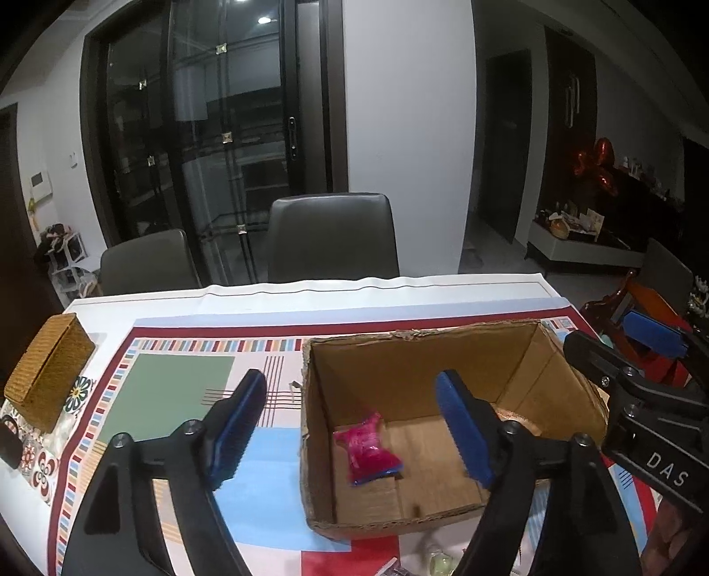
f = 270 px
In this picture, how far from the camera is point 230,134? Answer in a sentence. The estimated depth of point 230,134 from the camera is 106.0 cm.
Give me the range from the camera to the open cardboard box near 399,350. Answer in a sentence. The depth of the open cardboard box near 399,350 is 22.8 cm.
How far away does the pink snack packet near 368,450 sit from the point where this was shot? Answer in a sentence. Relative to the camera, the pink snack packet near 368,450 sits at a depth of 24.1 cm.
